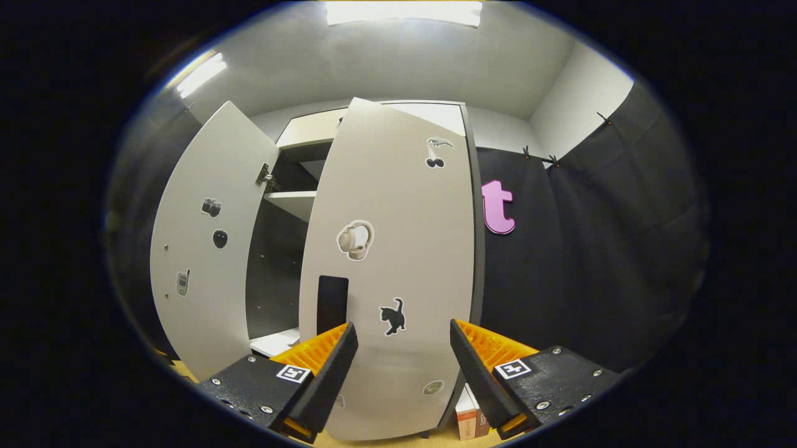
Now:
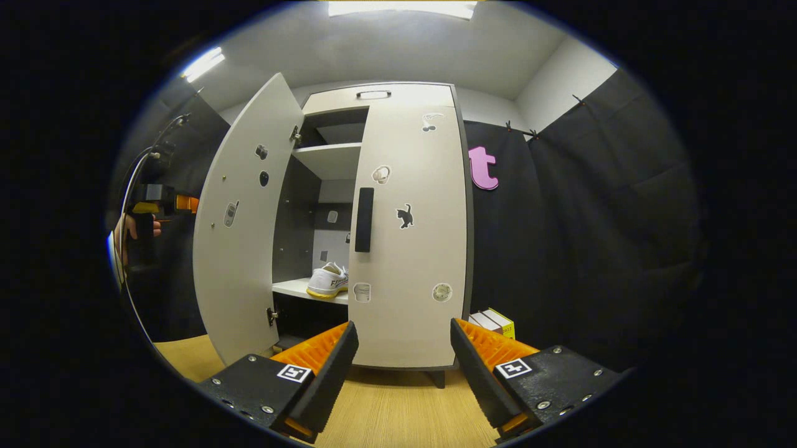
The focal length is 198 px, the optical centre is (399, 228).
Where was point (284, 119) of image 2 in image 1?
[245, 159]
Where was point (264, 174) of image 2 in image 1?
[219, 233]
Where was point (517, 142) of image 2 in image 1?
[536, 172]
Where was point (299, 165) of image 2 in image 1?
[276, 211]
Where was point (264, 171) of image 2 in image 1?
[219, 230]
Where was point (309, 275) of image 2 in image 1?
[295, 326]
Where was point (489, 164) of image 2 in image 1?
[505, 202]
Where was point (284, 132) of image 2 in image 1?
[245, 176]
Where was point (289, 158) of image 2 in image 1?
[258, 206]
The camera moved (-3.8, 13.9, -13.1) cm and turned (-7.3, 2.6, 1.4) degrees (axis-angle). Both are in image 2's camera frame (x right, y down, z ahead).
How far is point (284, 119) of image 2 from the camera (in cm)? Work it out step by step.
In image 1: (245, 159)
Lens distortion: too large to triangulate
Estimated depth ≈ 42.9 cm
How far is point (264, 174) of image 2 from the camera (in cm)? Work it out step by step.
In image 1: (219, 233)
Lens distortion: too large to triangulate
Estimated depth ≈ 41.4 cm
